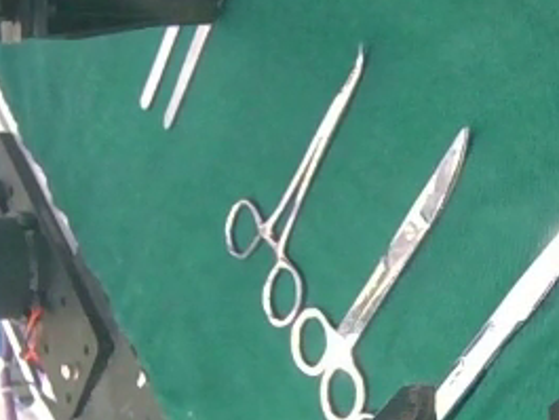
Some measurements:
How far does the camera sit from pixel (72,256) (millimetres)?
579
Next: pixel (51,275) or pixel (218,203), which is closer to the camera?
pixel (218,203)
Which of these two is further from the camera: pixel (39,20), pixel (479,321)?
pixel (39,20)
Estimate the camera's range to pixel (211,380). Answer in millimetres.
449
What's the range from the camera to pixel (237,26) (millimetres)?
432
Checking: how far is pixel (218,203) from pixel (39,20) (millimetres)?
109
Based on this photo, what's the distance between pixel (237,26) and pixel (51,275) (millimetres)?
225
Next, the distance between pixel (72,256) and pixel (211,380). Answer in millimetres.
164
